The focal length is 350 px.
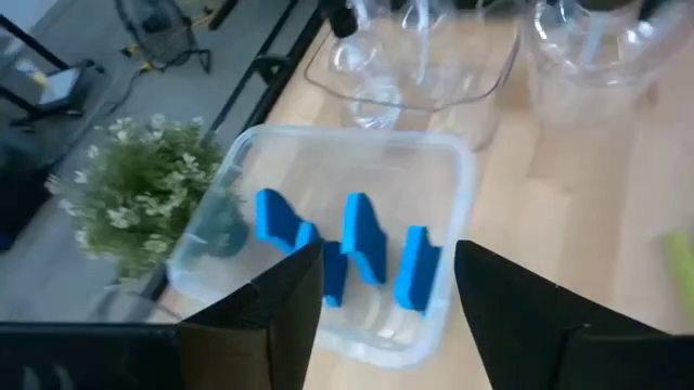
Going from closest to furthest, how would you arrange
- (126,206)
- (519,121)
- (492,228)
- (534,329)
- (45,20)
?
(534,329) < (126,206) < (492,228) < (519,121) < (45,20)

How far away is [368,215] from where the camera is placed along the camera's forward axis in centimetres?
37.5

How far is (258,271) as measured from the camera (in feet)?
1.53

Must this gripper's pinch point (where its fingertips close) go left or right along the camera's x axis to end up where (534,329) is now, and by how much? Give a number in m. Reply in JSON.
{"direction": "right", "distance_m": 0.025}

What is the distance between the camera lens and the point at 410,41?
1.957 ft

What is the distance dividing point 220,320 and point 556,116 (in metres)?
0.49

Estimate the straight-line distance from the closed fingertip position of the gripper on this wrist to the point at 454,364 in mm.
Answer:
291

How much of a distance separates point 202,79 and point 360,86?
7.257 feet

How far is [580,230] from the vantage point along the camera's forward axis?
1.202ft

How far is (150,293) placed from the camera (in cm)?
50.3

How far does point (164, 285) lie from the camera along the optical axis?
507 mm

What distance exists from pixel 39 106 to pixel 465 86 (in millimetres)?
3226

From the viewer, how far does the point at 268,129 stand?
37.8 centimetres

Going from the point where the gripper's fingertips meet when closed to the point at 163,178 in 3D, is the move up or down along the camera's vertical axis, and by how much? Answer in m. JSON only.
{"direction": "up", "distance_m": 0.039}

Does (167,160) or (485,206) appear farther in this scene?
(485,206)

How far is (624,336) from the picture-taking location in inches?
2.15

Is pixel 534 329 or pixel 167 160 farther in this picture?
pixel 167 160

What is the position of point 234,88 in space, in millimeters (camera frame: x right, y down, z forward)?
(-709, -682, 2155)

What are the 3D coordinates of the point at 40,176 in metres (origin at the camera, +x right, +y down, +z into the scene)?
(-2.118, -0.156, 2.377)

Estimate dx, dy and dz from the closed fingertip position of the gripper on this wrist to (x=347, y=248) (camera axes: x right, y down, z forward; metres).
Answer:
(-0.012, 0.027, 0.217)

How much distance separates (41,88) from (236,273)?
3.21 metres

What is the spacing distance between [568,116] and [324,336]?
39.8 centimetres

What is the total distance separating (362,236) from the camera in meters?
0.35

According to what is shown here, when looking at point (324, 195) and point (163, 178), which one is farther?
point (324, 195)

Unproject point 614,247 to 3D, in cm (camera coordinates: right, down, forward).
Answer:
(26.5, 4.9, 34.8)

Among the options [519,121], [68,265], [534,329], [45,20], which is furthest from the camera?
[45,20]

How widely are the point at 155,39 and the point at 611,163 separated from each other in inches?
112.23
